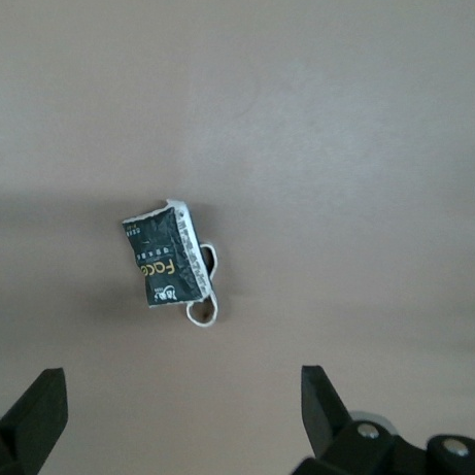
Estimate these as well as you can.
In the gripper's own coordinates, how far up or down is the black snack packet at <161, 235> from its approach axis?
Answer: up: 0.038 metres
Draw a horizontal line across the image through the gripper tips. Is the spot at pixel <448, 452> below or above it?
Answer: below
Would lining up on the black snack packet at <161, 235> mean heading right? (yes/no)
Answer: no
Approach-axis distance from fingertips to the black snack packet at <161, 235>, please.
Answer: 0.152 metres
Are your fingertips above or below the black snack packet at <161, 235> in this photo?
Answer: below
